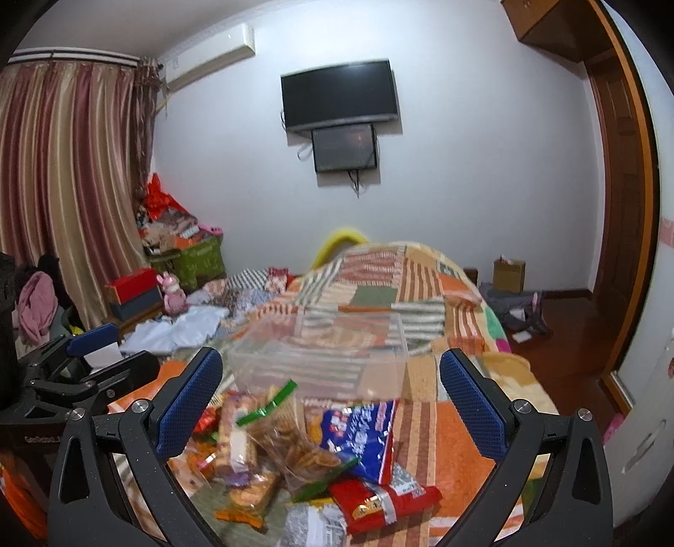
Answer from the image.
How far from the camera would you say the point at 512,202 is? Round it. ~140 cm.
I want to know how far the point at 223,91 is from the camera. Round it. ~151 cm.
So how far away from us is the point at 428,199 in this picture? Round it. ~155 cm.
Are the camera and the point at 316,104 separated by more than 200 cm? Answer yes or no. No.
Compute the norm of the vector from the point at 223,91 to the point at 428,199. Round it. ~174 cm.
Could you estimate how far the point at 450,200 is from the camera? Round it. ~151 cm.
